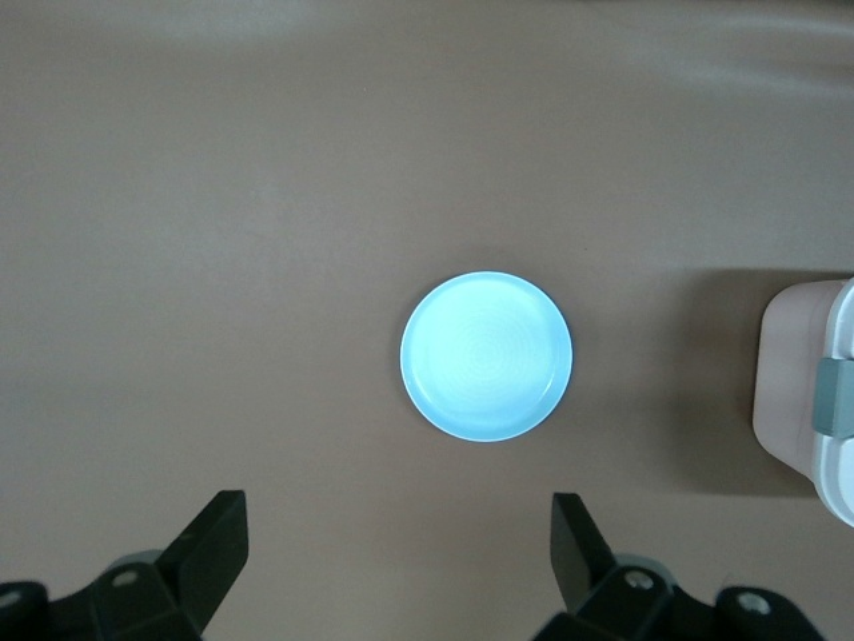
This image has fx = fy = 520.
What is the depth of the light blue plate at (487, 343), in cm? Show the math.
Actual span ≈ 18.7 cm
Edge pixels: (400, 356), (571, 356)
Apparent span = 571 - 400 = 171 px
Distance = focal length * actual span / apparent span = 520 * 18.7 / 171 = 56.9 cm
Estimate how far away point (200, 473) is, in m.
0.592
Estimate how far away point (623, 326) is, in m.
0.576
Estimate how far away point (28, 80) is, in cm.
55.3
